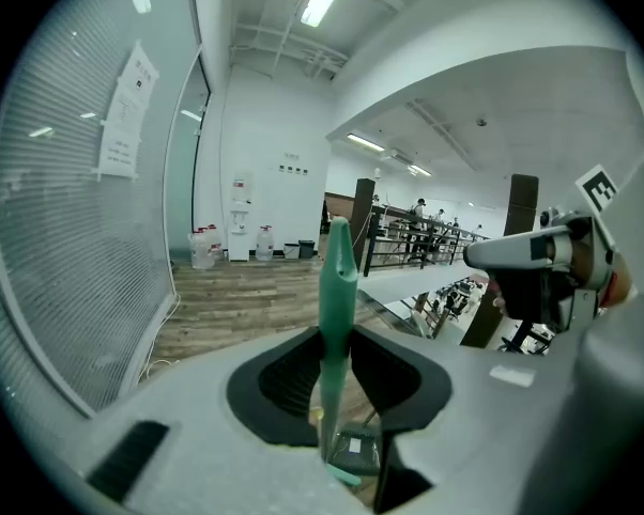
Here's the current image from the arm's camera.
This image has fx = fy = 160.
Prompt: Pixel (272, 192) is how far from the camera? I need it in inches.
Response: approx. 95 inches

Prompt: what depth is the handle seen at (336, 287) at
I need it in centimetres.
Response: approx. 9 centimetres

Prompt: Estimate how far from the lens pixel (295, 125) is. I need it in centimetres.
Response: approx. 213 centimetres

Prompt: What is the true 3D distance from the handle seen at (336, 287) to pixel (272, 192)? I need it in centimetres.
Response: approx. 266 centimetres

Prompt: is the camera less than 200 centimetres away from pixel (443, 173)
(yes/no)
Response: no

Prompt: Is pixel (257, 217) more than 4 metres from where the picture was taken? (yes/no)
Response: no

